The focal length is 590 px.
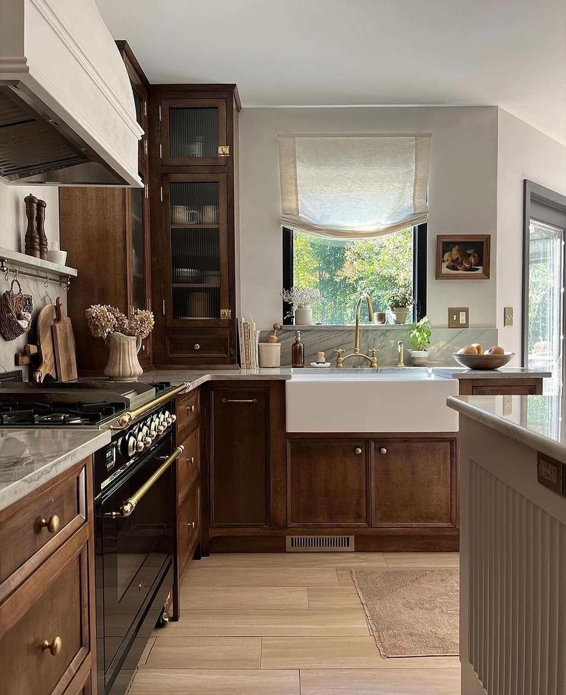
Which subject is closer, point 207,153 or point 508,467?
point 508,467

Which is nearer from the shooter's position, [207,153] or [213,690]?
[213,690]

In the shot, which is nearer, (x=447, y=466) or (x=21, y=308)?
(x=21, y=308)

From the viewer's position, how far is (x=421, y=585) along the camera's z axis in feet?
9.01

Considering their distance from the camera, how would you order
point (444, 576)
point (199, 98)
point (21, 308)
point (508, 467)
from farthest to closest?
point (199, 98), point (444, 576), point (21, 308), point (508, 467)

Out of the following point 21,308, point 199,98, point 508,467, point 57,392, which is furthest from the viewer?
point 199,98

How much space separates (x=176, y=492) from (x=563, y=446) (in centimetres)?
170

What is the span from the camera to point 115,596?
160cm

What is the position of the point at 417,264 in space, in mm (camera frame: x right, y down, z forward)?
(886, -542, 3895)

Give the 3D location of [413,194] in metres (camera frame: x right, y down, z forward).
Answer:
(0.83, -0.98, 3.79)

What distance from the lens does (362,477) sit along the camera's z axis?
10.3 feet

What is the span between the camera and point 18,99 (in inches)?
58.2

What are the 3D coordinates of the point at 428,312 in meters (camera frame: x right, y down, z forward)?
(0.95, -0.23, 3.85)

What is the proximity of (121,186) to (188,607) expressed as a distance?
1789 mm

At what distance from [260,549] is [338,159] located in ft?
7.94

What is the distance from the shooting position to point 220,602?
2.61 m

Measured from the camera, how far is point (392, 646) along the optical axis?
222cm

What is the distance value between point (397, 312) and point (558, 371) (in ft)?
5.24

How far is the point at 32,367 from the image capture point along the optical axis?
2.47m

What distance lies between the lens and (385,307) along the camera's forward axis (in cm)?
392

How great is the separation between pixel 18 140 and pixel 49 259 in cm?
85

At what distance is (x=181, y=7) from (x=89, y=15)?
3.31ft

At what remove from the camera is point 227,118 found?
3.43m
